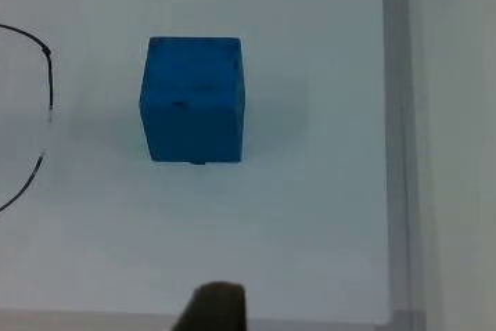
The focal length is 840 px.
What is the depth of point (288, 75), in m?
0.504
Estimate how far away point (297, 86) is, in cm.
49.8
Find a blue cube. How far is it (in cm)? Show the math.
Location: (191, 85)
Edge pixels: (192, 38), (192, 162)
Apparent span = 162 - 38 = 124 px
Actual span ~ 6.8 cm
Distance = focal length * actual span / apparent span = 840 * 6.8 / 124 = 46.1 cm
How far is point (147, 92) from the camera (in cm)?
42.6
